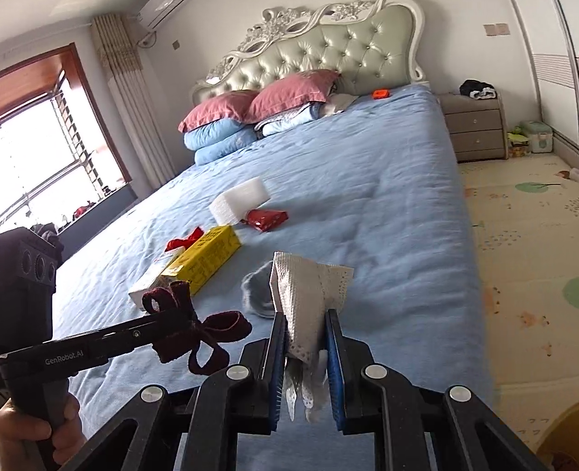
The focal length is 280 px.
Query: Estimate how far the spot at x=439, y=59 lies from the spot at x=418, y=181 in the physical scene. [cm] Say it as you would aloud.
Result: one hundred eighty centimetres
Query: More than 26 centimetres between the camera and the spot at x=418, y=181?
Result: yes
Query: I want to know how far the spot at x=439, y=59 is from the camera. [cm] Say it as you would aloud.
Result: one hundred forty-eight centimetres
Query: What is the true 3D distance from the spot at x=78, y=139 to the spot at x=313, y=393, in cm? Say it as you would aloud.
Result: three hundred forty-four centimetres
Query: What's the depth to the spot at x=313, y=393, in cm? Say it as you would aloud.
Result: eleven centimetres
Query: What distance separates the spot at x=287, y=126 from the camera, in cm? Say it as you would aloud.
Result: one hundred sixty-eight centimetres
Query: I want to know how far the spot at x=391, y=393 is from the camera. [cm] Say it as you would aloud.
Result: six centimetres
